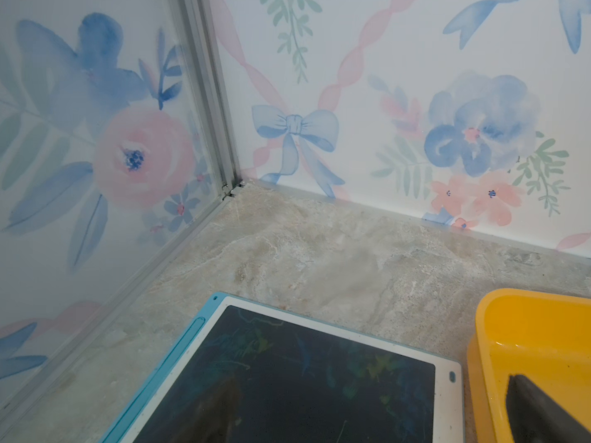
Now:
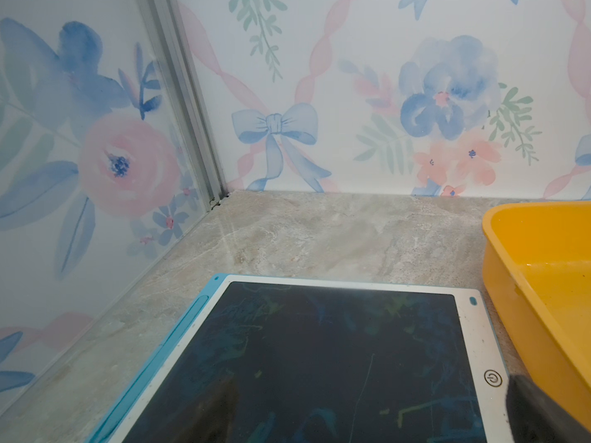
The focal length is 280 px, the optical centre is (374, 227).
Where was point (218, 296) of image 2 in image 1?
[214, 321]
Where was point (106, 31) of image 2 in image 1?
[128, 18]
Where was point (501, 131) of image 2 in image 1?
[528, 178]
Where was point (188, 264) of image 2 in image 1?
[191, 274]
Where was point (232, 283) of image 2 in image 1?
[229, 307]
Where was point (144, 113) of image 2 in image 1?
[163, 103]
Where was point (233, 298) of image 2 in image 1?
[228, 326]
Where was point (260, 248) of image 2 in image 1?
[261, 265]
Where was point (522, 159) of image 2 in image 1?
[542, 209]
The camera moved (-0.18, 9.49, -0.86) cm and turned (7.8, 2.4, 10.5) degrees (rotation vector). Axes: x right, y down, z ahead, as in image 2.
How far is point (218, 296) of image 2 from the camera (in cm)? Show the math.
Match in image 1: (214, 321)
Lens distortion: small
Corrected for the turn = (214, 321) rotated by (-7.8, -2.4, -10.5) degrees = (212, 401)
Parallax in y = 401 - 296 = 105 px
Pixels from centre = 401 - 227 = 174 px
Depth = (focal length × move down - pixels from centre × move ahead) / parallax = (280 × 9.49 - 174 × (-0.86)) / 105 = (2657.2 - (-149.64)) / 105 = 2806.84 / 105 = 26.7 cm
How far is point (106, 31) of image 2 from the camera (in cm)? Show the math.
Match in image 1: (128, 18)
Lens distortion: small, but non-square pixels can throw off triangulation
Estimated depth ≈ 32.3 cm
